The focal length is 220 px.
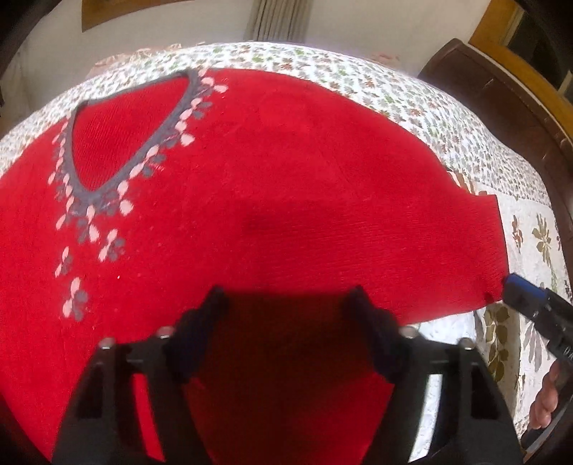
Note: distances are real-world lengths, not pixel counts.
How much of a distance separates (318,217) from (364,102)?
15.7 centimetres

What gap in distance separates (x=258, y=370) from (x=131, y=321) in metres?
0.080

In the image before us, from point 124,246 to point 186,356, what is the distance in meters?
0.092

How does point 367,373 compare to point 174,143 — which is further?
point 174,143

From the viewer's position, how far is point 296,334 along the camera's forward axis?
11.6 centimetres

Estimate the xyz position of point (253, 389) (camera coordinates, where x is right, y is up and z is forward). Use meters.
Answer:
(-0.018, -0.083, 0.096)

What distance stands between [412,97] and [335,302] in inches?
10.65

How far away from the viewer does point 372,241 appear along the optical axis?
0.462 ft

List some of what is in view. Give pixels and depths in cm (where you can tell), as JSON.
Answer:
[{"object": "red knit sweater", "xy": [286, 178], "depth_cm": 14.6}, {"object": "dark wooden headboard", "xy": [501, 89]}]

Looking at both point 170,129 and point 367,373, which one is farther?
point 170,129

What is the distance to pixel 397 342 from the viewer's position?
67 millimetres

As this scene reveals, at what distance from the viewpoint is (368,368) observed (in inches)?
4.16

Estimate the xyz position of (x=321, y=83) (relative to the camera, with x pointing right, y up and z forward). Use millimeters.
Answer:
(36, 163, 193)

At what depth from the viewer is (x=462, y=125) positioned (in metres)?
0.235

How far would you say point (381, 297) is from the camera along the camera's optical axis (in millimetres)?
129

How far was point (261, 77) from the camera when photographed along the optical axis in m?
0.174

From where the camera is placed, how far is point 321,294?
12.5 cm

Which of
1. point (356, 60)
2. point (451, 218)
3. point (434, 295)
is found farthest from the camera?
point (356, 60)
